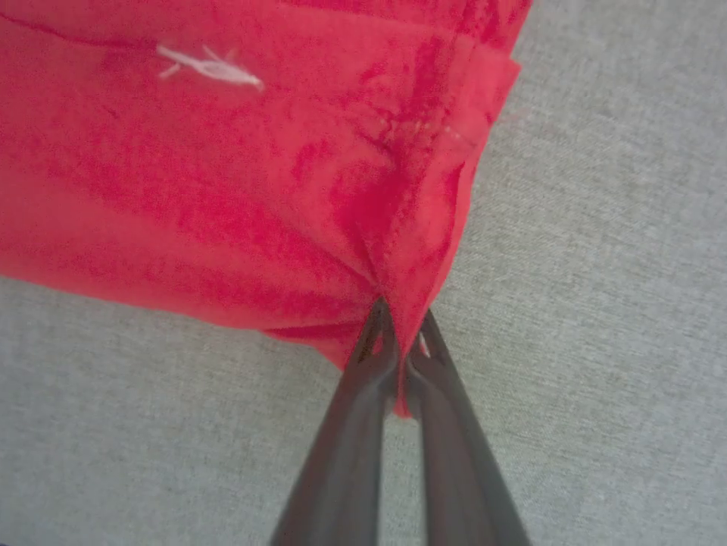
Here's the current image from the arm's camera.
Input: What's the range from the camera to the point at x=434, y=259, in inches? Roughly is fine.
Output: 4 inches.
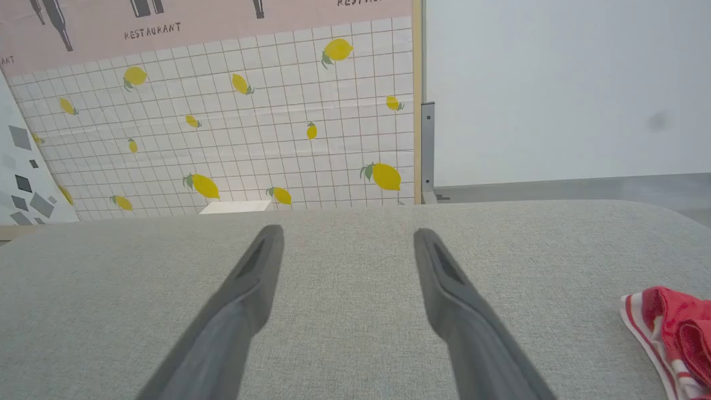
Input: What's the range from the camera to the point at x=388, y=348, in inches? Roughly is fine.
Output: 10 inches.
